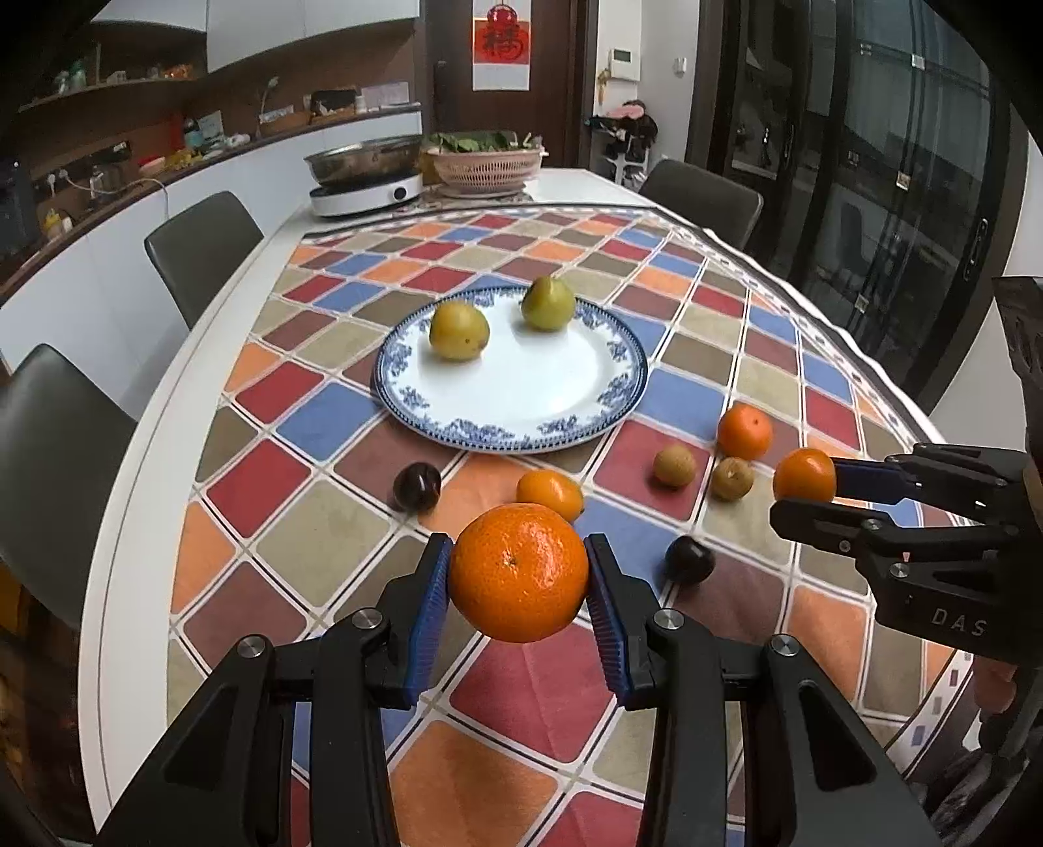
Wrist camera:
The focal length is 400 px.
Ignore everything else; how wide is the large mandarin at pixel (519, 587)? About 3.6cm
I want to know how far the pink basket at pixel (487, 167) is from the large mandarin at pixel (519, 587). About 78.1cm
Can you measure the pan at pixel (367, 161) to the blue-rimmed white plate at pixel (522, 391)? About 63.7cm
